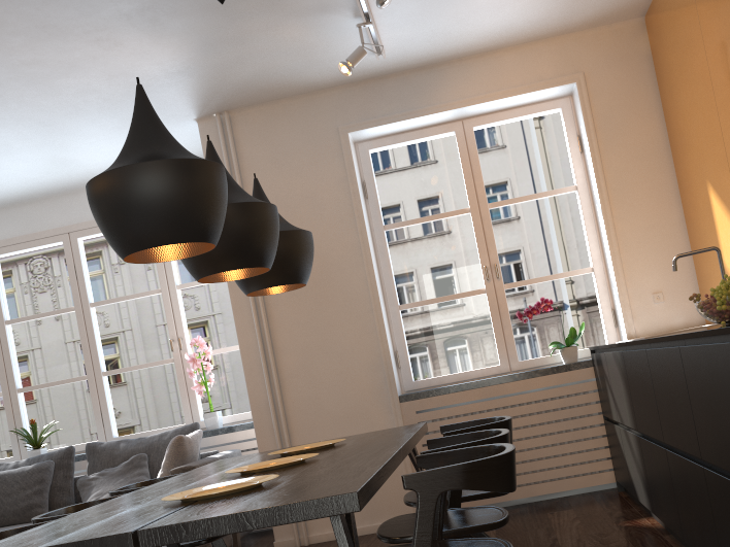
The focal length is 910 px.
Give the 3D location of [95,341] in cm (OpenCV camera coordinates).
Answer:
(-204, 52, 690)

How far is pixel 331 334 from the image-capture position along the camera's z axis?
18.7 feet

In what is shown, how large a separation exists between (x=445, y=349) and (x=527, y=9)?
2031 inches

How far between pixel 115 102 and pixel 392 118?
5.42 ft

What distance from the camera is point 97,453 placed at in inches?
243

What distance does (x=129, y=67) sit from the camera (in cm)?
493

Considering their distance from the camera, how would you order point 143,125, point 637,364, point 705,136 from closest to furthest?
point 143,125, point 637,364, point 705,136

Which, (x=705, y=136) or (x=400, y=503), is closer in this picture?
(x=705, y=136)

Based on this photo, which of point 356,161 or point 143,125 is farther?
point 356,161

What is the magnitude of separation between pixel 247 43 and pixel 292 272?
5.03 feet

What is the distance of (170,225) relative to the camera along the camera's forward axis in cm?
260

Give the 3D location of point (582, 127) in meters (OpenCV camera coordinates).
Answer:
(1.35, -0.90, 5.74)

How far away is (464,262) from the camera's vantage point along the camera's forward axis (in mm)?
56631

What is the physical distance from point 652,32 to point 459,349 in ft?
167

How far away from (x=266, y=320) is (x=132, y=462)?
1340mm

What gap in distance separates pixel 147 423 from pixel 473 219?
192 ft

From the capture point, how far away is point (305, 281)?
13.4 feet

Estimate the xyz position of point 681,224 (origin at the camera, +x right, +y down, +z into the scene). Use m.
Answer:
(1.90, -0.30, 5.50)

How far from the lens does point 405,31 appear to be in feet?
16.9

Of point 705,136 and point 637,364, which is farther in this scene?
point 705,136

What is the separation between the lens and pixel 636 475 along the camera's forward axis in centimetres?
447

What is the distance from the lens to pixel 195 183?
2.62m

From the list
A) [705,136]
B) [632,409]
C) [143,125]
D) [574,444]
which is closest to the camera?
[143,125]
